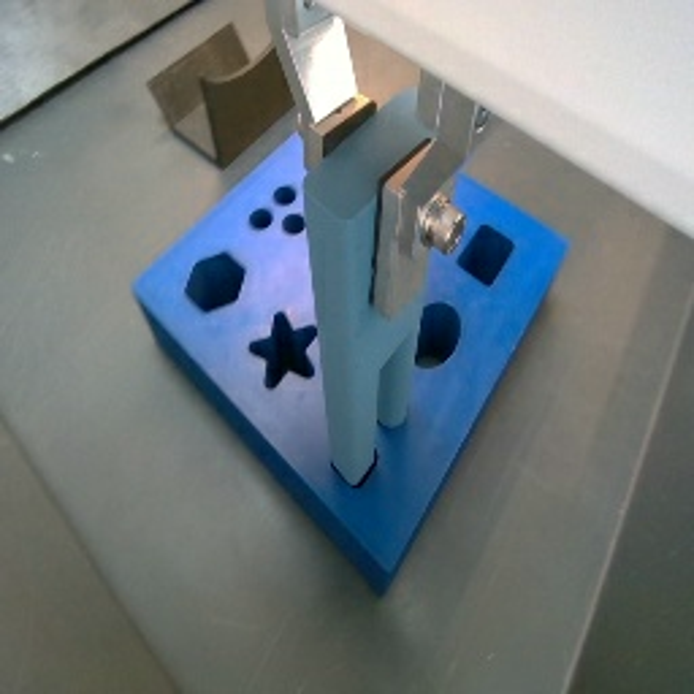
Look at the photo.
Please identify which of point (345, 191) and point (605, 548) is nearest the camera.
point (345, 191)
What's the distance to point (28, 169) from the camera position? (Unit: inches) Digits only.
17.2
Next: depth of point (529, 164) minus depth of point (394, 128). (Unit: inches) Digits only.
11.9
What's the range from the camera to point (657, 337)? (Unit: inches) Digits only.
13.3
If you measured straight from point (394, 128) to point (28, 169) with a ruler, what would you get? (Unit: inches) Digits only.
18.3
Find the real distance, not the image one, between point (605, 548) and point (483, 307). (Unit: inches) Digits only.
5.5
